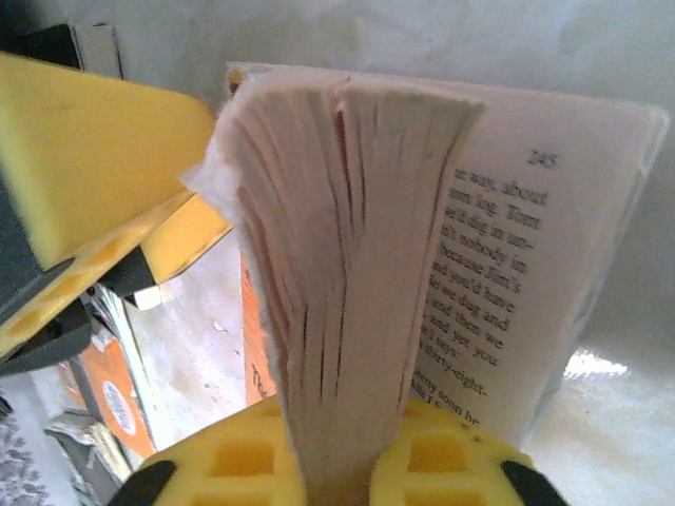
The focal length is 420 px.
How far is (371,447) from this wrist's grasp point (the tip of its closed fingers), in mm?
28

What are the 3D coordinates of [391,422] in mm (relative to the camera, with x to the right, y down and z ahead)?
(9, 27, 68)

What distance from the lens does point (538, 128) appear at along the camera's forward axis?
8.8 cm

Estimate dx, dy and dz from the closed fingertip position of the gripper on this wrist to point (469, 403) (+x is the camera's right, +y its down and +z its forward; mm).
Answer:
(36, 5, 22)

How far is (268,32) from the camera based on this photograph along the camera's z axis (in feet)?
0.434

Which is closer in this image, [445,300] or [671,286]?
[671,286]

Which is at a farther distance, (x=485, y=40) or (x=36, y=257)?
(x=485, y=40)

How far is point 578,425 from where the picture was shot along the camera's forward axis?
0.104 m

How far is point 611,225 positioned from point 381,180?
59 mm

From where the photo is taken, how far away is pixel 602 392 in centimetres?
9.8

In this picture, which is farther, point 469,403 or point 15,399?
point 15,399

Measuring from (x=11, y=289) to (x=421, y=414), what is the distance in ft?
0.238

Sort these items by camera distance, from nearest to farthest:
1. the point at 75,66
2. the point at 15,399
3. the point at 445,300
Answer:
1. the point at 445,300
2. the point at 75,66
3. the point at 15,399

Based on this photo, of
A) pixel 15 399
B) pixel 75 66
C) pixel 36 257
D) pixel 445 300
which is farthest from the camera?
pixel 15 399

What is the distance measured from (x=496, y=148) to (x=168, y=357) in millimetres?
236

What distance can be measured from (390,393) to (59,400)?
0.609 metres

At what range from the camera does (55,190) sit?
0.205 feet

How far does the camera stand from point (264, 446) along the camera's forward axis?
71mm

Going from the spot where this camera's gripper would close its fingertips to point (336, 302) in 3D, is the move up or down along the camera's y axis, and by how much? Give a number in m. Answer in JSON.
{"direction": "up", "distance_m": 0.029}

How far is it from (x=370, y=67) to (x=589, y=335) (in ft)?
0.286

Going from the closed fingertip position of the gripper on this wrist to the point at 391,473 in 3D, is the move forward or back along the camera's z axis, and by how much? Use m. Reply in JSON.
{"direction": "back", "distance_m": 0.033}

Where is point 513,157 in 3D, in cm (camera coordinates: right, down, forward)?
(3.9, -2.2, 9.3)

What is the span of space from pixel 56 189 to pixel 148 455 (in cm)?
33.6

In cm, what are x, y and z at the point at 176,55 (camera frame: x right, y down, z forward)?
(-6.5, -8.2, 16.7)

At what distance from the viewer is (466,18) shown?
94 millimetres

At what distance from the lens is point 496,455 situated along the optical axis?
6.4 centimetres

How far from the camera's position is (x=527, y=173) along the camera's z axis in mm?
92
